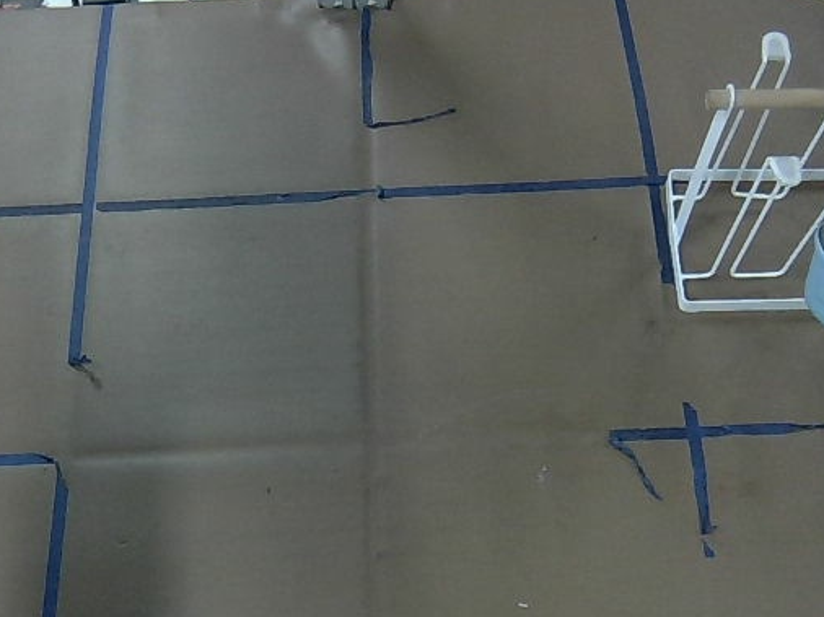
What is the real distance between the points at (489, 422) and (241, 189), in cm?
30.7
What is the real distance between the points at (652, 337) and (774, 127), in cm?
24.4
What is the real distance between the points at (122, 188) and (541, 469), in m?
0.444
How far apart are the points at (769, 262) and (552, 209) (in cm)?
18.2
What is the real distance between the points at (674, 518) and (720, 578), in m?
0.054
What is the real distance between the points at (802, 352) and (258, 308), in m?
0.438
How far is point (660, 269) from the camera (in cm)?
93.5
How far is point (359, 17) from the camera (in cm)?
105.4
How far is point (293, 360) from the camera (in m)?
0.918
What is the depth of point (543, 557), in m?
0.838
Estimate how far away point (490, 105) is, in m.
1.019
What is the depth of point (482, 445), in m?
0.876
